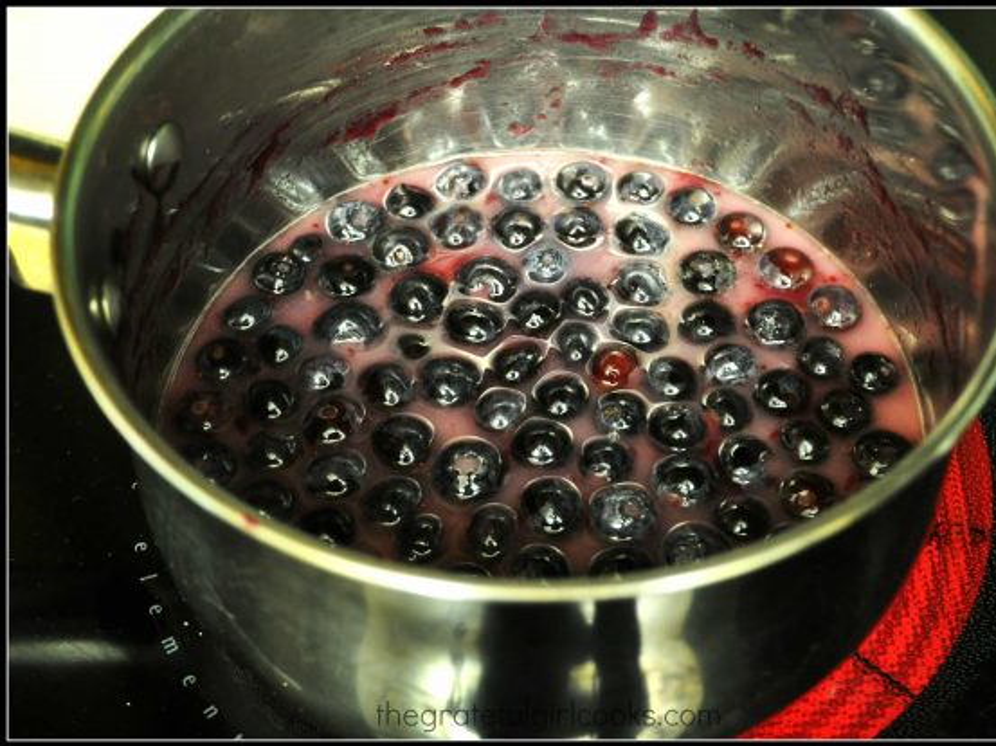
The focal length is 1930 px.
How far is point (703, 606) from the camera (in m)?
0.307
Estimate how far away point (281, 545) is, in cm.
29.9
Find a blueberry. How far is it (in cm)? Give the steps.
Location: (622, 512)
Endpoints: (589, 507), (654, 518)
Size in the image = √((654 − 589)² + (518 − 507)²) = 66 px
True size ≈ 1.3 cm
Distance from the camera = focal length × true size / size in the image = 1930 × 1.3 / 66 = 38.0 cm
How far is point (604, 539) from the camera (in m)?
0.382
